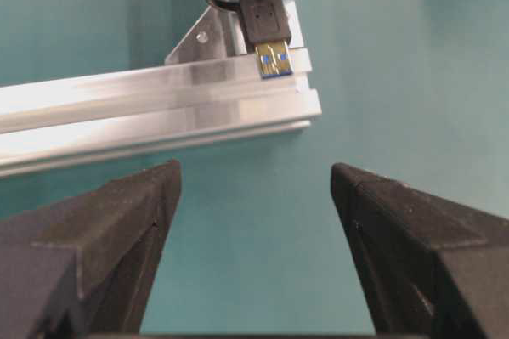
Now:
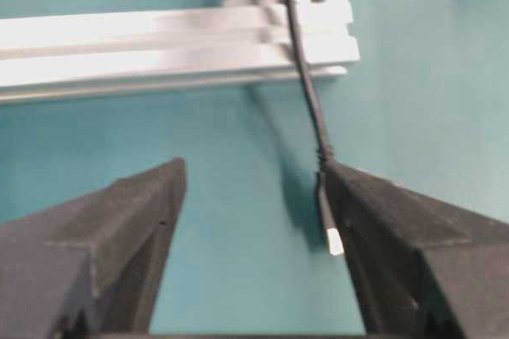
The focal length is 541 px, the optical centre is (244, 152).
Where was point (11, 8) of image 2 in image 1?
out of view
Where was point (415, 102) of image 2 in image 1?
[388, 148]
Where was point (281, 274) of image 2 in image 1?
out of view
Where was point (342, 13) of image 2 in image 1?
[299, 61]
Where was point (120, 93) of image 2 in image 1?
[58, 166]
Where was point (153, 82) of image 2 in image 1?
[93, 152]
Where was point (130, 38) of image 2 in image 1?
[62, 108]
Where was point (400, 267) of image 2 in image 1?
on the gripper
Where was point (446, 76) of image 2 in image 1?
[420, 117]
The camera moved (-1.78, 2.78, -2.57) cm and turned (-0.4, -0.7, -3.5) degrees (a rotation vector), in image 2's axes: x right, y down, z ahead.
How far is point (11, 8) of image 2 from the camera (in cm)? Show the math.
Match in image 1: out of view, so can't triangulate
Estimated depth ~ 26.4 cm
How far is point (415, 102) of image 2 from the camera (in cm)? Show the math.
Match in image 1: (388, 148)
Lens distortion: small
Without the rotation = (388, 148) rotated by (0.4, 0.7, 3.5) degrees = (395, 153)
Parallax in y = 153 - 102 = 51 px
Pixels from centre = 153 - 152 = 1 px
Depth = (focal length * move down - pixels from centre * move ahead) / parallax = (541 * 2.78 - 1 * (-2.57)) / 51 = (1503.98 - (-2.57)) / 51 = 1506.55 / 51 = 29.5 cm
